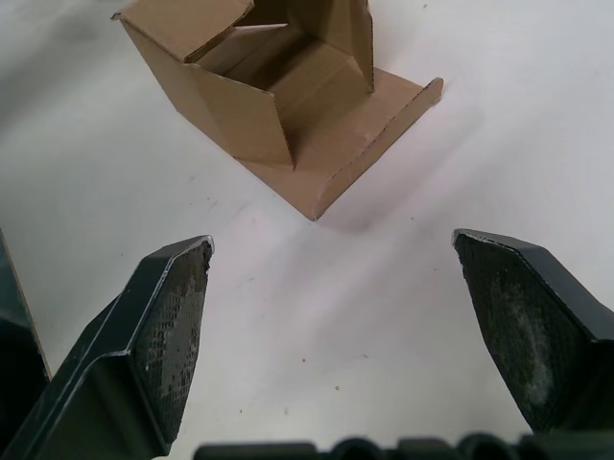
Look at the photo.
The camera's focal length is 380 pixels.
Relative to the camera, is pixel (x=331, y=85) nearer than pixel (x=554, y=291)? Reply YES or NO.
NO
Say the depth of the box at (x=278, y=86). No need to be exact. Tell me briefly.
The box at (x=278, y=86) sits 23 centimeters from the camera.
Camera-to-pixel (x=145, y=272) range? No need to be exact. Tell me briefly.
Pixel (x=145, y=272) has a depth from the camera of 7 centimeters.
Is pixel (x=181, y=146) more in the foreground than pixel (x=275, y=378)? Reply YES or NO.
NO
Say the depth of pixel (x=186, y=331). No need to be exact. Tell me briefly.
The depth at pixel (x=186, y=331) is 8 centimeters.
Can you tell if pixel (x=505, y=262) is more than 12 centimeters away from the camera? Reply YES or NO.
NO
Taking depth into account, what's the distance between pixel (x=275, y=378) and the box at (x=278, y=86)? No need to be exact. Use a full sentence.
Measured in 3D, the distance from pixel (x=275, y=378) to the box at (x=278, y=86) is 17 centimeters.
